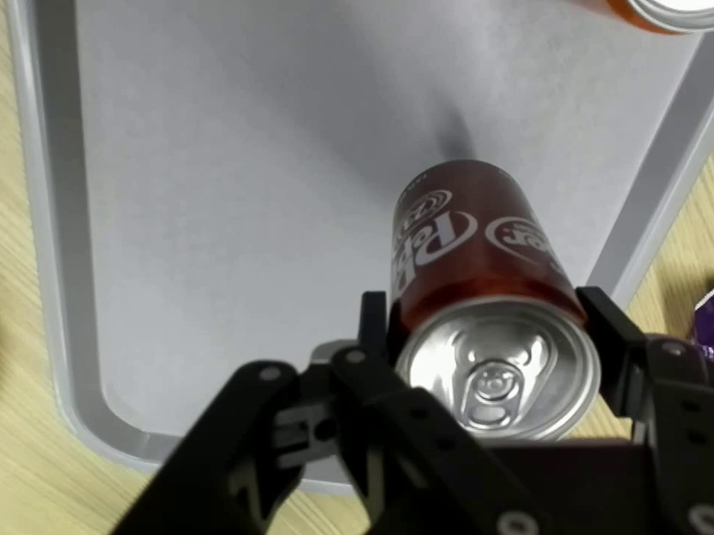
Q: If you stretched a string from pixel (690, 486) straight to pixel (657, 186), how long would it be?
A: 224 mm
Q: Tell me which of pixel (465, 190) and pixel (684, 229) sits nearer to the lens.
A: Pixel (465, 190)
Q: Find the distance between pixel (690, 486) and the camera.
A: 75 mm
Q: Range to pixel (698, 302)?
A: 303 mm
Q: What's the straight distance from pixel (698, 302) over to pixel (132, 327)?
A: 325 mm
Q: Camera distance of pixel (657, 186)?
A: 262 mm
